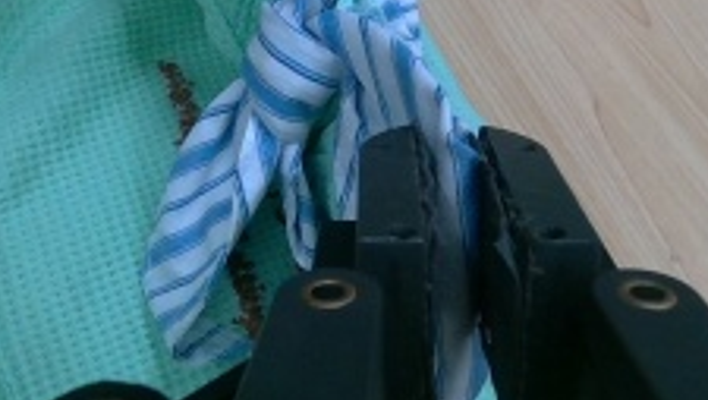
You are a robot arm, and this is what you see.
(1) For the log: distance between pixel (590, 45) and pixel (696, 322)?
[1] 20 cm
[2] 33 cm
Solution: 1
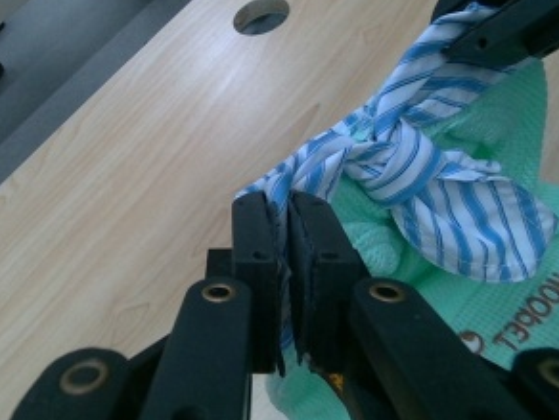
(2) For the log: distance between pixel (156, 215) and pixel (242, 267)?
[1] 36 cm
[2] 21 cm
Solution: 2
